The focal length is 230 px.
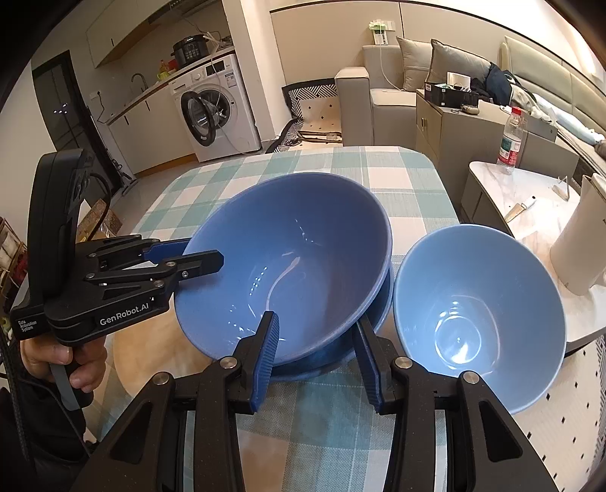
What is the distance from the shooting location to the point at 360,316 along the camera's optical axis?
0.111 metres

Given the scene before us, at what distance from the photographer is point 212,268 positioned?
17.4 centimetres

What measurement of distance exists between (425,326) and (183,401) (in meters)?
0.193

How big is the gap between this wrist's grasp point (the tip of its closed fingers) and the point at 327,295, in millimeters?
74

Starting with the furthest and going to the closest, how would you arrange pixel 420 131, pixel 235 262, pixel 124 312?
1. pixel 420 131
2. pixel 235 262
3. pixel 124 312

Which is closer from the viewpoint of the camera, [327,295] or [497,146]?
[327,295]

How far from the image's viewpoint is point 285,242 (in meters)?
0.231

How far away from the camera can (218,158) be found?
65.72 inches

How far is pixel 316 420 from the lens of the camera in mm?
179

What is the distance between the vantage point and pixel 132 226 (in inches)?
53.65

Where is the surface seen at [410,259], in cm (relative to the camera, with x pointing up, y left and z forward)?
(0.2, -7.6, 17.1)

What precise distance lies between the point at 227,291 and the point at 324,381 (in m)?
0.125

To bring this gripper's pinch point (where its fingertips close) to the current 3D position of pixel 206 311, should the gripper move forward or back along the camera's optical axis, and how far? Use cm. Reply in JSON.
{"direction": "forward", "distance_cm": 4.0}

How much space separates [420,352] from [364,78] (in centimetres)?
129.2

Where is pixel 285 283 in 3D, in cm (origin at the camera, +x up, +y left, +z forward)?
(-2.0, 2.7, 22.3)

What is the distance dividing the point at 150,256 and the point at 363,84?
4.198 ft

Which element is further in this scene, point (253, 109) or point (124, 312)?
point (253, 109)

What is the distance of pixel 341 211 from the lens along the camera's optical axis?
198 millimetres

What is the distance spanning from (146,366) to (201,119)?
1786 mm

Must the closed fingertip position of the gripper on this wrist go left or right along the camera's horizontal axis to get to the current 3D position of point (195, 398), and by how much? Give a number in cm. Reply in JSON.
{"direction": "left", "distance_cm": 4.2}

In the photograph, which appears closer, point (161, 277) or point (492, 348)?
point (161, 277)

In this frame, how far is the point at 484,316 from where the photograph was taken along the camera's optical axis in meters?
0.185

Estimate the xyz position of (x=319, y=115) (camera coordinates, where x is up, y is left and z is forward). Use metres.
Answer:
(1.321, -0.053, 1.790)

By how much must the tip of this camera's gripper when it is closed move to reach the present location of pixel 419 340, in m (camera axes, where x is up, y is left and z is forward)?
(-0.028, -0.086, 0.042)

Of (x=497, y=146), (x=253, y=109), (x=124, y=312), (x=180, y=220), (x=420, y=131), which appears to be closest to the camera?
(x=124, y=312)

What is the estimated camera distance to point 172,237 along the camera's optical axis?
0.391 metres

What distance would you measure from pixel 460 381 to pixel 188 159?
2.399 metres
